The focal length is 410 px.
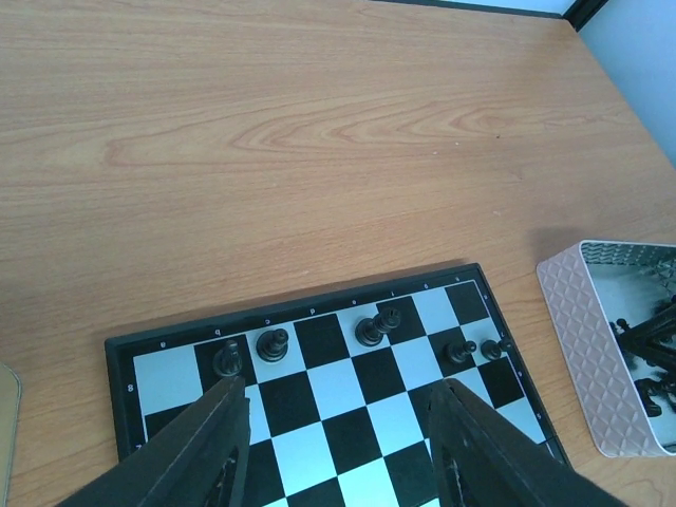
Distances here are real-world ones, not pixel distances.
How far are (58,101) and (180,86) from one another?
0.091 m

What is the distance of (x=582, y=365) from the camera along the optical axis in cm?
33.9

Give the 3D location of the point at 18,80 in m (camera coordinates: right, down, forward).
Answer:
(-0.231, -0.127, 0.299)

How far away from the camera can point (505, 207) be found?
0.414 m

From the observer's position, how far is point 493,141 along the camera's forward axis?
455mm

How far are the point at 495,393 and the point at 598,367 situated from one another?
97 millimetres

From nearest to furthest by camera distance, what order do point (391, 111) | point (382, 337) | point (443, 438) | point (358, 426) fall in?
point (443, 438), point (358, 426), point (382, 337), point (391, 111)

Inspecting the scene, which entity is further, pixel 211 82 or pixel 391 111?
pixel 391 111

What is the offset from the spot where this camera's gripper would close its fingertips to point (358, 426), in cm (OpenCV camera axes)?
(1.3, 7.2, 16.1)

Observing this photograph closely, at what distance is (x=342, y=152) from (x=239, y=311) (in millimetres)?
175

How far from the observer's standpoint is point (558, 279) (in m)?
0.365

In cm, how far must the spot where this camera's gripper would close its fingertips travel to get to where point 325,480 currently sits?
17.0

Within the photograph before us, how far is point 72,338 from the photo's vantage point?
0.786ft

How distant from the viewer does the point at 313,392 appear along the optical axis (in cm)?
25.6

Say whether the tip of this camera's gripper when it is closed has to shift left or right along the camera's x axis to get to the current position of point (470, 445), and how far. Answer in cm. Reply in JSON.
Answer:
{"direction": "right", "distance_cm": 2.3}

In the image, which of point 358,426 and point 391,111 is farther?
point 391,111

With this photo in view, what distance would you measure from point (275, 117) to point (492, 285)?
0.243 meters

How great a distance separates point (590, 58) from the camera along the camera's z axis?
62.8 centimetres

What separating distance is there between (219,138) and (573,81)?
514 mm

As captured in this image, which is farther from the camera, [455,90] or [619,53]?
[619,53]

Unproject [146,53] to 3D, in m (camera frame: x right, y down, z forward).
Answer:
(-0.161, -0.172, 0.349)

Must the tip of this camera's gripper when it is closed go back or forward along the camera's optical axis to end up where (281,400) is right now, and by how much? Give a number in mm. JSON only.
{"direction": "forward", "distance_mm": 152}

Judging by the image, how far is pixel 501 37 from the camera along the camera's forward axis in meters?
0.563

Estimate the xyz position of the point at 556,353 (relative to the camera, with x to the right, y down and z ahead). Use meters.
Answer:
(0.192, 0.085, 0.355)

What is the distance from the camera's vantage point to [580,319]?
34.2cm

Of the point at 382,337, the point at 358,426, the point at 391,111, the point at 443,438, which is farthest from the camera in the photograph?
the point at 391,111

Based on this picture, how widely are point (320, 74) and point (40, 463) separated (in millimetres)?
374
